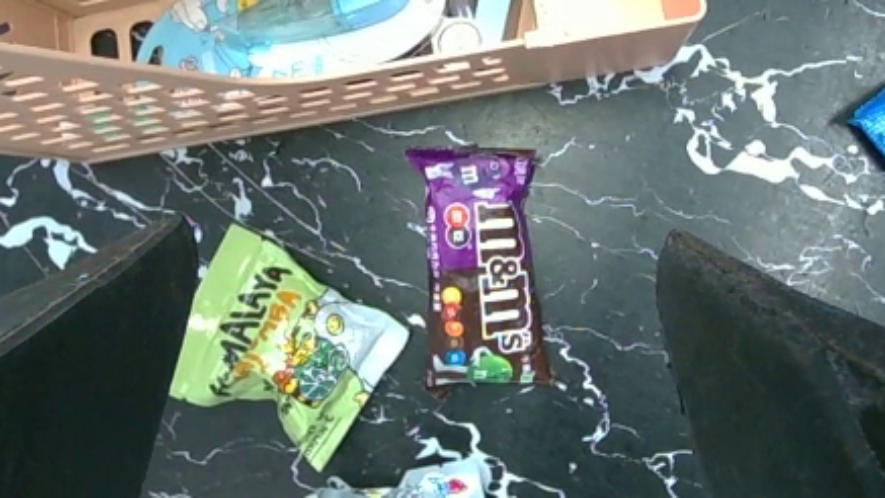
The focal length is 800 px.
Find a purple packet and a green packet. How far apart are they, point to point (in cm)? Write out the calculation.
Purple packet: at (483, 324), depth ≈ 36.9 cm
Green packet: at (276, 335), depth ≈ 38.5 cm
Gap across the image ≈ 9.9 cm
Depth gap = 38.5 - 36.9 = 1.6 cm
Straight-line distance = sqrt(gap across the image^2 + depth gap^2) = sqrt(9.9^2 + 1.6^2) = 10.0 cm
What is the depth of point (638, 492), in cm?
37.0
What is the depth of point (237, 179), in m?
0.42
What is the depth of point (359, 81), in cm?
34.9
